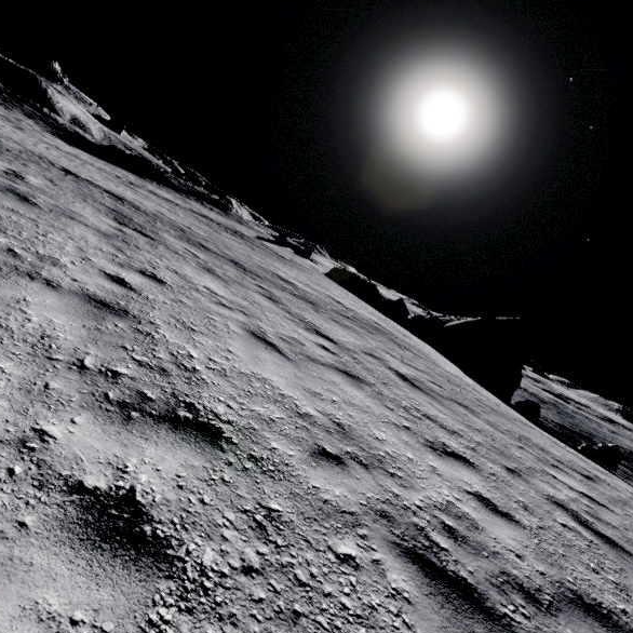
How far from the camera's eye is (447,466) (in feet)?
15.4

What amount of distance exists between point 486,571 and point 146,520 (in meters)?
2.82

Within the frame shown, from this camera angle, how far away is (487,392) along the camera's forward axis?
17904 millimetres

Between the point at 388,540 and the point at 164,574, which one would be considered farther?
the point at 388,540

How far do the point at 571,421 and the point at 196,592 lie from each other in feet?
231

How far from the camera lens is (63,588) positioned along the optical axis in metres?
1.44

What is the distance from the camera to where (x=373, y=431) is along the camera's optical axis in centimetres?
458

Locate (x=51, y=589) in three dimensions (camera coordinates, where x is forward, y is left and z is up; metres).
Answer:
(1.42, 1.08, -1.11)

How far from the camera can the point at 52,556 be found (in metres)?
1.52

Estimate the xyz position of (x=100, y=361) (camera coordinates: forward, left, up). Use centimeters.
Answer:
(302, 189, -39)

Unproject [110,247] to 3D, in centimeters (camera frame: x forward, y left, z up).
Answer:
(654, 392, 131)

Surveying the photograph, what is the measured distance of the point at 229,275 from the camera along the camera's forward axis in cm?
999

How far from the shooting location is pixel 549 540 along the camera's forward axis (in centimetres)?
409

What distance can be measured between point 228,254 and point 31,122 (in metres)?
36.4

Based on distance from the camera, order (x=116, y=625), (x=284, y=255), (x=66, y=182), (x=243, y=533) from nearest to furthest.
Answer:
(x=116, y=625) → (x=243, y=533) → (x=66, y=182) → (x=284, y=255)

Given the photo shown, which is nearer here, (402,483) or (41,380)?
(41,380)

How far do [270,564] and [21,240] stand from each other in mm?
5237

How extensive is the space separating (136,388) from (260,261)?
49.4ft

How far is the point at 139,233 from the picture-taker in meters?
9.22

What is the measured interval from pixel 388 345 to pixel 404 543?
10.0 metres

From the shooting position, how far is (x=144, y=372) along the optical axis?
10.5 ft

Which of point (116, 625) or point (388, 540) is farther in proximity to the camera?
point (388, 540)

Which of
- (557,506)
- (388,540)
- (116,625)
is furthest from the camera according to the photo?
(557,506)
